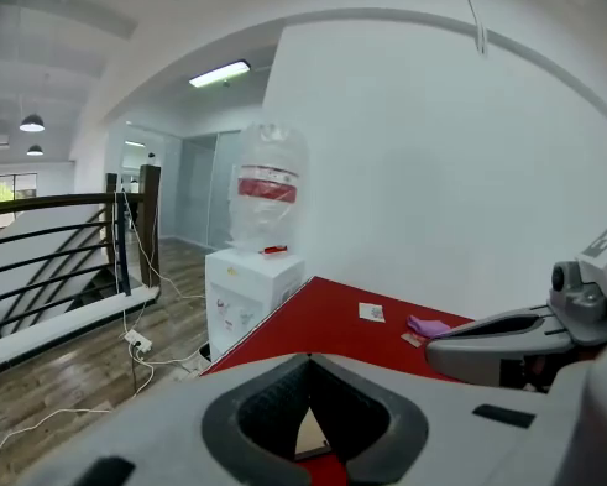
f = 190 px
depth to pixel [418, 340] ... 45 cm
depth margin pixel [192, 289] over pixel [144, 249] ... 51 cm
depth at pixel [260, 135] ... 56 cm
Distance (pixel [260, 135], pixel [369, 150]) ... 44 cm
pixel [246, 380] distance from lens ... 7 cm
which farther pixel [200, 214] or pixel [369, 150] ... pixel [200, 214]
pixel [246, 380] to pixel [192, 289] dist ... 237 cm
